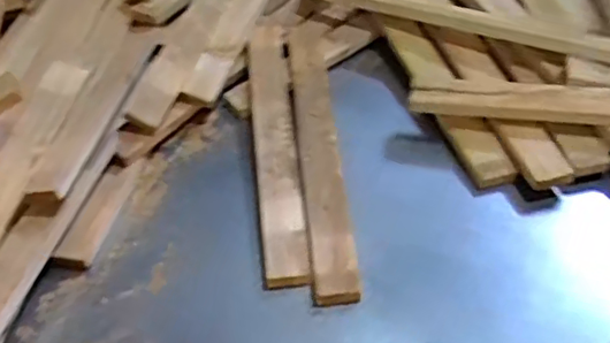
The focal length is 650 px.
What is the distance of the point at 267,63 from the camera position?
1012mm

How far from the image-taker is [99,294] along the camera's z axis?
768 millimetres

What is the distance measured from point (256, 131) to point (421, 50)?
30.9 centimetres

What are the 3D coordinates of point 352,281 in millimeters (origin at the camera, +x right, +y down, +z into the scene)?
(55, 126, 750)

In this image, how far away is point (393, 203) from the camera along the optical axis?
0.847 metres

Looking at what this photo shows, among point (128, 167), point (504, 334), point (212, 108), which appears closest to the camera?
point (504, 334)

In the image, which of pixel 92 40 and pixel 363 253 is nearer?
pixel 363 253

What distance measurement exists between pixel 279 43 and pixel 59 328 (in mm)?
566

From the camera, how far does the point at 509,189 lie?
858 mm

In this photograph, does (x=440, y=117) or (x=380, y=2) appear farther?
(x=380, y=2)

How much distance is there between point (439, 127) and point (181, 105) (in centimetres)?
38.9

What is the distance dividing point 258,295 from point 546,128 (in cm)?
45.0

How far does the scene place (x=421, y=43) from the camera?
1.053m

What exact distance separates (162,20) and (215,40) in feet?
0.325

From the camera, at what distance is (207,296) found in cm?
76.1

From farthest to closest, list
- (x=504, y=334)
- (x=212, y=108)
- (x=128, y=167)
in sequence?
1. (x=212, y=108)
2. (x=128, y=167)
3. (x=504, y=334)

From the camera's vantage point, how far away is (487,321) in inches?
28.97

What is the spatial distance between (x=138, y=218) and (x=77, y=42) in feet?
1.120

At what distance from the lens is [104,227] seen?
2.727 feet

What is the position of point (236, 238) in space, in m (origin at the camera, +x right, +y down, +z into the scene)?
(-0.087, 0.086, 0.830)

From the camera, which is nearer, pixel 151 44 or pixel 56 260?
pixel 56 260

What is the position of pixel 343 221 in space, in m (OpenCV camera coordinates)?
(0.047, 0.061, 0.798)

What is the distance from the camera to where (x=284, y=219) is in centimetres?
81.1
